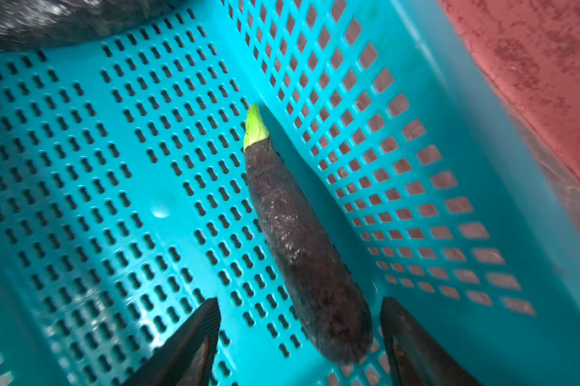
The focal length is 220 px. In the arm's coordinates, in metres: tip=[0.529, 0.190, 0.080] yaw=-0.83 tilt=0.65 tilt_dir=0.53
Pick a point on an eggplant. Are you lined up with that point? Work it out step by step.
Eggplant: at (332, 310)
Where the gripper would land, going straight down: (293, 294)
Offset right in the image ≈ 0.020 m
Offset up in the image ≈ -0.006 m
Image right, in the arm's axes = (cos(yaw), sin(yaw)) = (cos(-0.83), sin(-0.83)) = (0.675, -0.738)
Image up, in the arm's axes = (-sin(yaw), cos(yaw)) = (0.738, 0.675)
Move = offset right * image right + offset up * image up = 0.020 * (0.675, -0.738) + (-0.006) * (0.738, 0.675) = (0.009, -0.019) m
Goal = tip + move = (0.529, 0.190) + (0.009, -0.019) = (0.538, 0.171) m
Distance to move = sqrt(0.009^2 + (-0.019)^2) = 0.021 m
Lined up (within 0.02 m)? 0.021 >= 0.02, so no
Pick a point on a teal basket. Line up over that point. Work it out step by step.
Teal basket: at (130, 235)
Where the gripper would land, going straight down: (293, 294)
Offset right in the image ≈ -0.102 m
Offset up in the image ≈ 0.029 m
Image right, in the arm's axes = (cos(yaw), sin(yaw)) = (cos(-0.83), sin(-0.83)) = (0.675, -0.738)
Image up, in the arm's axes = (-sin(yaw), cos(yaw)) = (0.738, 0.675)
Move = offset right * image right + offset up * image up = -0.102 * (0.675, -0.738) + 0.029 * (0.738, 0.675) = (-0.047, 0.095) m
Goal = tip + move = (0.529, 0.190) + (-0.047, 0.095) = (0.482, 0.285) m
Distance to move = sqrt((-0.047)^2 + 0.095^2) = 0.106 m
Already lined up (within 0.02 m)? 0.106 >= 0.02, so no
